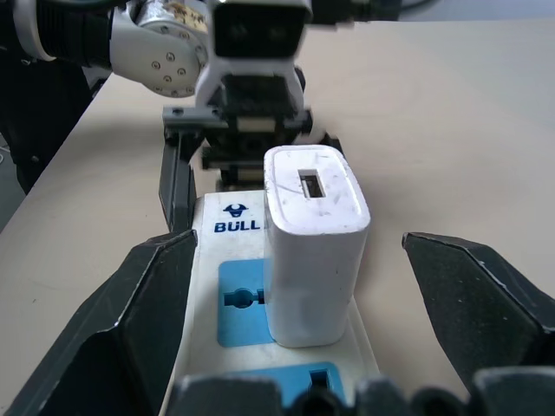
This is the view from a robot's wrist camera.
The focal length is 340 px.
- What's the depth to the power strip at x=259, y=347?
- Roughly 0.104m
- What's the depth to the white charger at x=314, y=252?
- Roughly 0.083m
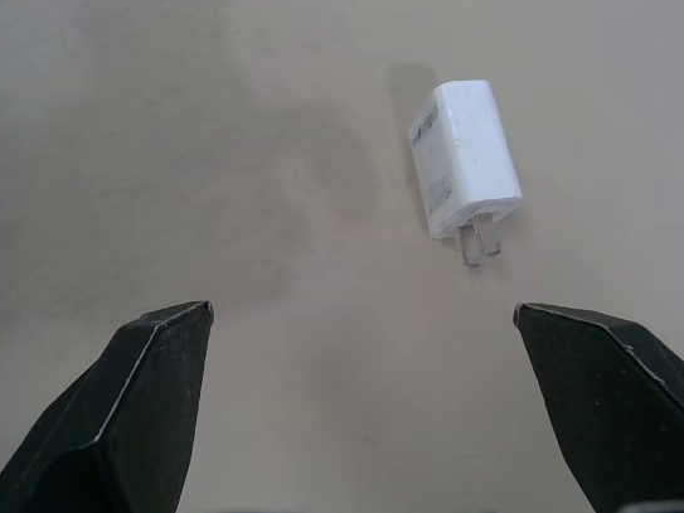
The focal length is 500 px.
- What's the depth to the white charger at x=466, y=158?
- Roughly 0.166m
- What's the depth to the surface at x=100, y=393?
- Roughly 0.063m
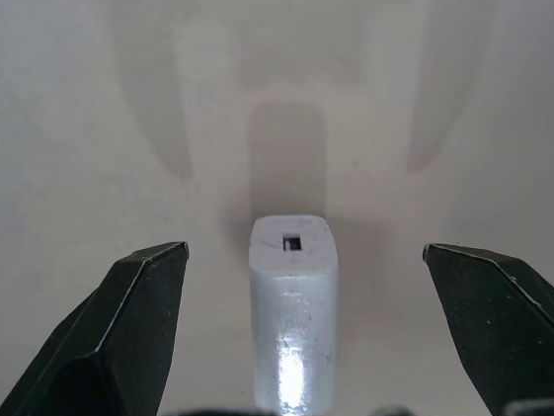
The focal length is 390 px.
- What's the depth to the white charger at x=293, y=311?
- Roughly 0.099m
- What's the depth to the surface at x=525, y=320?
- Roughly 0.067m
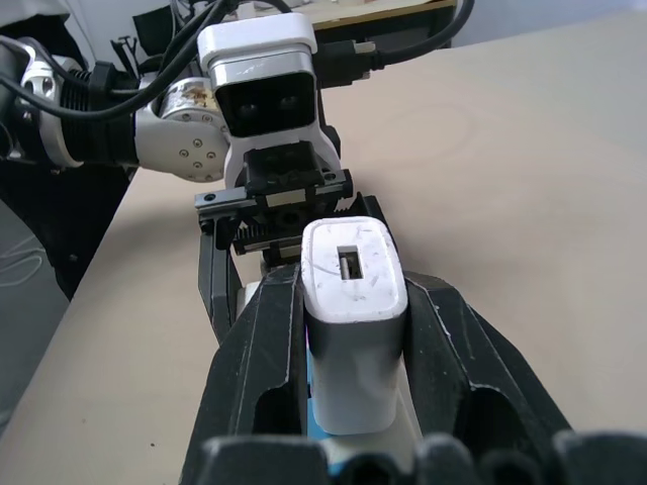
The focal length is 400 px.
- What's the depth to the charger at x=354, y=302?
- Roughly 0.084m
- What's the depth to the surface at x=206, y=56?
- Roughly 0.150m
